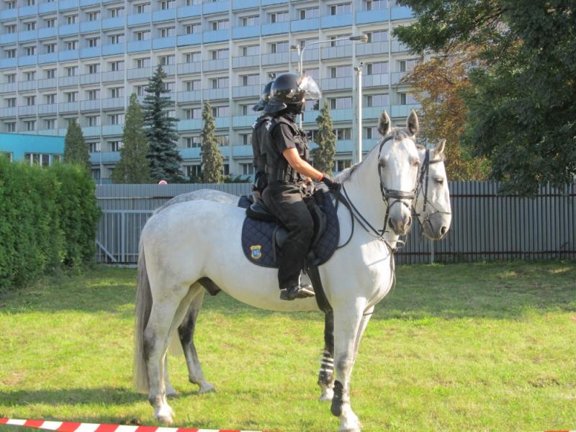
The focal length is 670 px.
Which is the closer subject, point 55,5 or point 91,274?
point 91,274

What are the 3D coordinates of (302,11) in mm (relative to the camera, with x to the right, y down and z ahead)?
(1302, -18931, 62469)

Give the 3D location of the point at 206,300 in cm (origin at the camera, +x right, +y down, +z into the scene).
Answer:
(-163, 169, 1345)

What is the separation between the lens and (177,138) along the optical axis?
182 ft

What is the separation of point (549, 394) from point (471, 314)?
483 centimetres

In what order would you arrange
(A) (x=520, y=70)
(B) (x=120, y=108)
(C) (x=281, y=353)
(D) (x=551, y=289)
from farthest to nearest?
(B) (x=120, y=108)
(A) (x=520, y=70)
(D) (x=551, y=289)
(C) (x=281, y=353)

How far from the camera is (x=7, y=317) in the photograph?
38.7 ft

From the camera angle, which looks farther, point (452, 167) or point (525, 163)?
point (452, 167)

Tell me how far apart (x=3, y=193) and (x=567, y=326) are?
1177cm

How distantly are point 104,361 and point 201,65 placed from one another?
5942 centimetres

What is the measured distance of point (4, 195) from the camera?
1514cm

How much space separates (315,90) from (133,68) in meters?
65.5

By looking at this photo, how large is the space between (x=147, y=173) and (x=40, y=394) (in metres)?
46.9

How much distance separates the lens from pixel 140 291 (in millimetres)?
6660

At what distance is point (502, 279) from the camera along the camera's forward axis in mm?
17422

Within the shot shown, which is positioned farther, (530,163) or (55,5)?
(55,5)

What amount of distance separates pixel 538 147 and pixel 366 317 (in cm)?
1271

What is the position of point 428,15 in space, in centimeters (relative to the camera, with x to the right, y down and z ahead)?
(424, -607, 2039)

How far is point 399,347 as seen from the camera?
9.05 meters

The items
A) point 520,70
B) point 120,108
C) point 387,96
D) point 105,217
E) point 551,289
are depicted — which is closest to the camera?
point 551,289

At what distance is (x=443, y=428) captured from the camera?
5723 millimetres

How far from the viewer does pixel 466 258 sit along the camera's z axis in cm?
2225

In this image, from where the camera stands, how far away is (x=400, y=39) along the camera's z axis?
21094 millimetres
